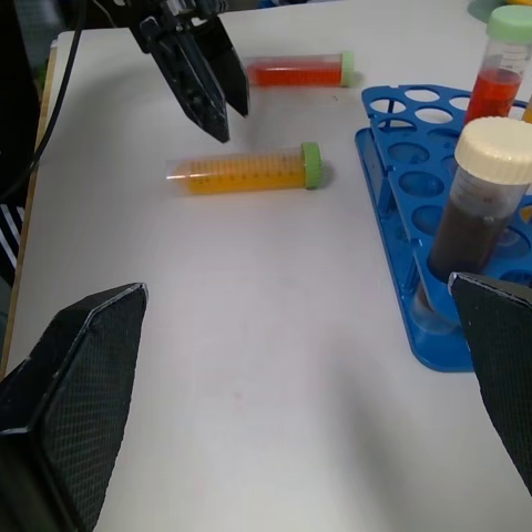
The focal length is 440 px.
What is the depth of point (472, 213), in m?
0.188
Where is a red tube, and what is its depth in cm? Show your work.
Pixel: (299, 72)
Endpoints: (300, 57), (300, 87)
Size in the image = 87 - 57 = 30 px
True size: about 3.0 cm
Depth = focal length * true size / size in the image = 440 * 3.0 / 30 = 44.0 cm
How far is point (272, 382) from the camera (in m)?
0.229
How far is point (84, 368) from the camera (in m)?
0.067
